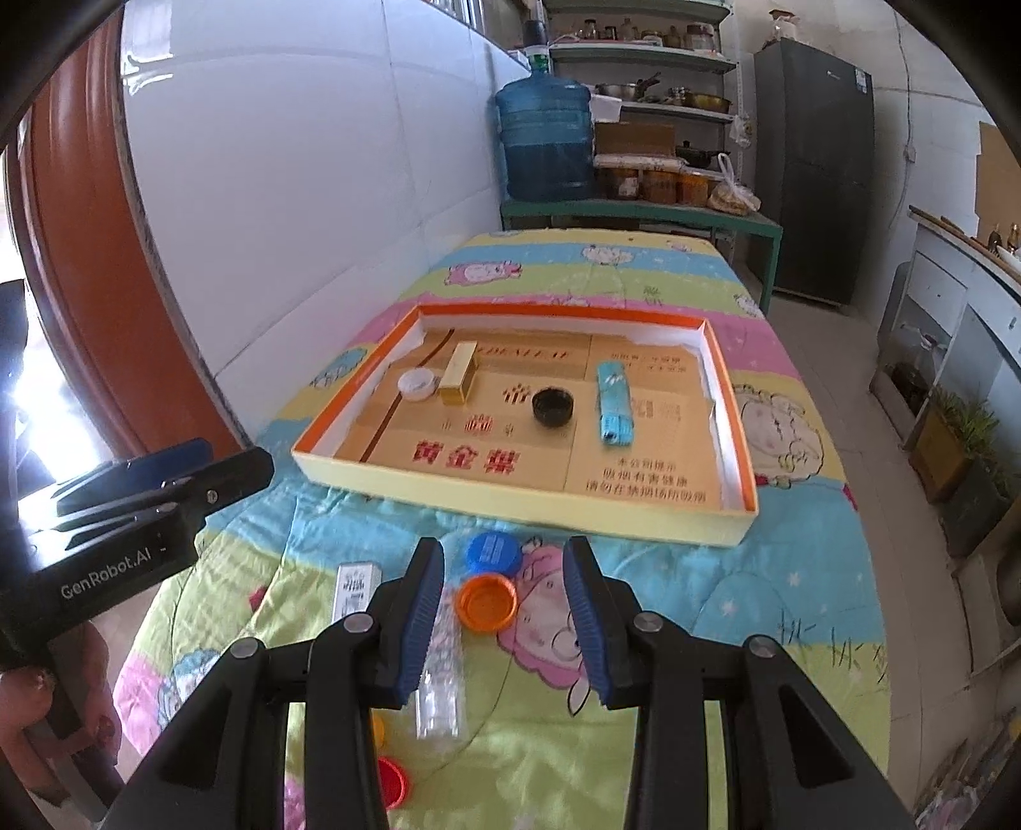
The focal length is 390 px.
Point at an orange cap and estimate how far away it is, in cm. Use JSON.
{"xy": [487, 601], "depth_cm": 19.2}
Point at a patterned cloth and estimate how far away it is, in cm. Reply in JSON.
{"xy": [544, 753], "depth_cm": 13.7}
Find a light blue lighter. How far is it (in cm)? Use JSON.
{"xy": [614, 396], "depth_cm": 28.0}
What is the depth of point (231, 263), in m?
0.26
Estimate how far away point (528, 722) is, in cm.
14.9
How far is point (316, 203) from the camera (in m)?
0.34
